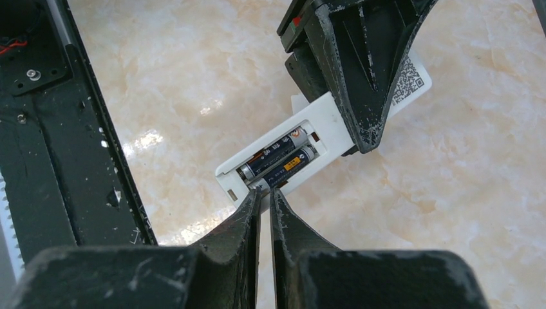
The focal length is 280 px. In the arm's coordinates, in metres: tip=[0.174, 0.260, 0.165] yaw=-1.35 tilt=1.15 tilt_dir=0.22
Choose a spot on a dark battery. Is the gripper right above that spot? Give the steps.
Dark battery: at (272, 154)
Going straight down, the gripper lands at: (266, 215)
Error right in the image ≈ 0.004 m
Error up in the image ≈ 0.023 m
Image right, in the arm's axes = (cos(yaw), sin(yaw)) = (cos(-1.35), sin(-1.35)) = (0.219, -0.976)
Image up, in the arm's axes = (-sin(yaw), cos(yaw)) = (0.976, 0.219)
Move = error right · image right + error up · image up = 0.004 · (0.219, -0.976) + 0.023 · (0.976, 0.219) = (0.023, 0.001) m
New position = tip + move = (0.174, 0.260) + (0.023, 0.001) = (0.197, 0.261) m
Distance to move = √(0.023² + 0.001²) = 0.023 m
Lined up (within 0.02 m)? 0.023 ≥ 0.02, so no
